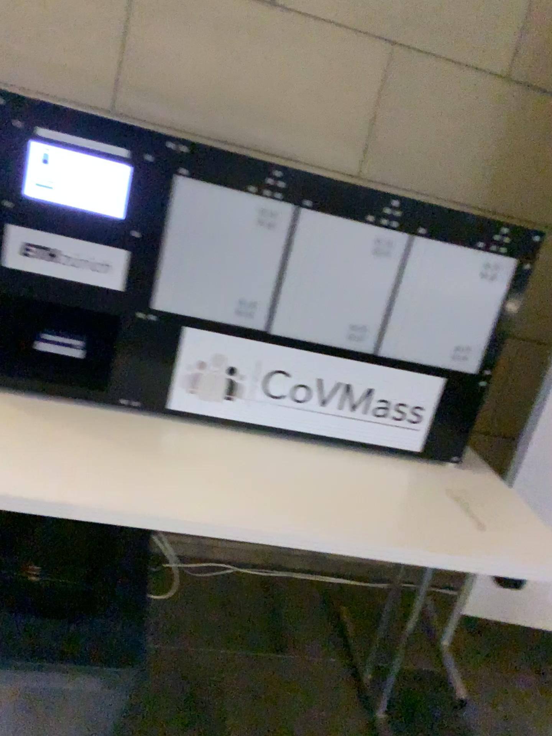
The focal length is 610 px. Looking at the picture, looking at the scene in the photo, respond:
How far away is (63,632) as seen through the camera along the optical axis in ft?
3.62

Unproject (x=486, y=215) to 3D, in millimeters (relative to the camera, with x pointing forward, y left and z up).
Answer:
(2010, -696, 477)

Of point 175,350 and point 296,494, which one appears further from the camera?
point 175,350

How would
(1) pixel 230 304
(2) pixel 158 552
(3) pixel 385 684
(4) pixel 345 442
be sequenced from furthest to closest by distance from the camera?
(2) pixel 158 552
(3) pixel 385 684
(4) pixel 345 442
(1) pixel 230 304

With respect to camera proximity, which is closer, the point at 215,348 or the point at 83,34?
the point at 215,348

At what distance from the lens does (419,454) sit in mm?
1328

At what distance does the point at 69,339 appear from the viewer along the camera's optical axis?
1.17 metres

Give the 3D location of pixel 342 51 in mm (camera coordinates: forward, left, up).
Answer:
(1801, -198, 912)

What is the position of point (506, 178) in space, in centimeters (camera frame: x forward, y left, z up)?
(200, -76, 60)

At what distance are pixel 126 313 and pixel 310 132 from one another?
1040mm

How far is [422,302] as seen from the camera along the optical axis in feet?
3.92

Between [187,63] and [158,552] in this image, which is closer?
[187,63]

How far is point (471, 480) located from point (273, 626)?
80 centimetres

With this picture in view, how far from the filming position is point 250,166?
106 cm

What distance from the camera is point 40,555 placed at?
3.73 ft

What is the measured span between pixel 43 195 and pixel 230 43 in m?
0.99

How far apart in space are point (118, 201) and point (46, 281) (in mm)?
194

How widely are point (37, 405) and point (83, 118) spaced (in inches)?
20.0

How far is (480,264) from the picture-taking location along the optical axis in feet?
3.91

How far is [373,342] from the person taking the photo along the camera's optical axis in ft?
3.95

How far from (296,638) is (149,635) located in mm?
692

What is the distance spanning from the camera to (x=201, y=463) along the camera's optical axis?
105 cm

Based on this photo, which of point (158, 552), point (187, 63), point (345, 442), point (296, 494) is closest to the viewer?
point (296, 494)
